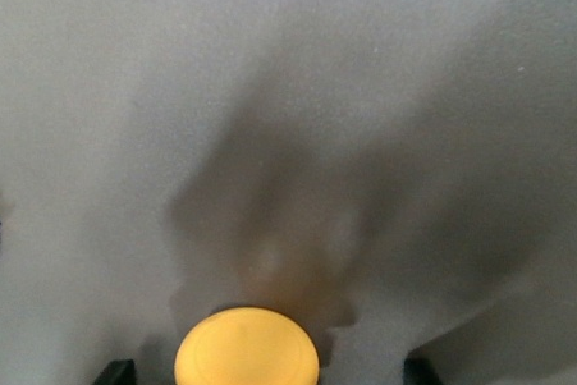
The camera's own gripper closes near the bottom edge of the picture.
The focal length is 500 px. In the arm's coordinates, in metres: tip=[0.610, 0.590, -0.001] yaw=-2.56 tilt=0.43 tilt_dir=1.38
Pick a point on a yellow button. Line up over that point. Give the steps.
Yellow button: pixel (246, 365)
Going straight down, the gripper lands at: (270, 371)
Offset right in the picture ≈ 0.003 m
Offset up in the picture ≈ 0.026 m
Picture right, in the arm's axes = (cos(yaw), sin(yaw)) = (cos(-2.56), sin(-2.56)) = (-0.836, -0.549)
Picture up, in the arm's axes = (-sin(yaw), cos(yaw)) = (0.549, -0.836)
Move = offset right × picture right + offset up × picture up = 0.003 × (-0.836, -0.549) + 0.026 × (0.549, -0.836) = (0.012, -0.023) m
New position = tip + move = (0.610, 0.590) + (0.012, -0.023) = (0.622, 0.567) m
Distance to move = √(0.012² + (-0.023)²) = 0.026 m
Lined up already (within 0.02 m)? 0.026 ≥ 0.02, so no
